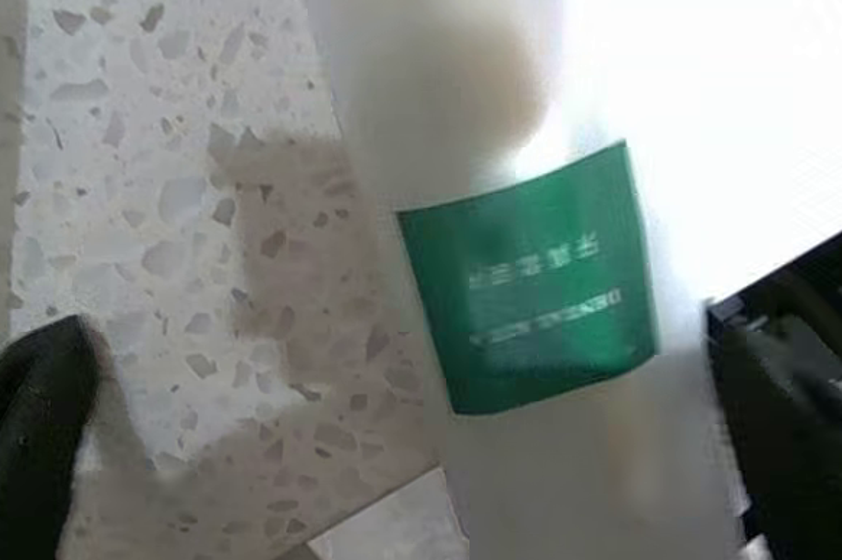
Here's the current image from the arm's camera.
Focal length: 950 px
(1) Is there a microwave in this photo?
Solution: No, there is no microwave in view.
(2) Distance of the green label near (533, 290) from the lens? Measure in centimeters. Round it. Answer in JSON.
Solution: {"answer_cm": 11}
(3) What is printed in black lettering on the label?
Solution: The lettering is white, not black, and too blurry to read.
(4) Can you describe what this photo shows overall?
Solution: A pale, rounded object with a coloured label carrying blurry white text is seen close up above a speckled, terrazzo-like surface. Dark gripper parts show at the left and right edges, and shadows fall across the surface. The upper right is a bright white area.
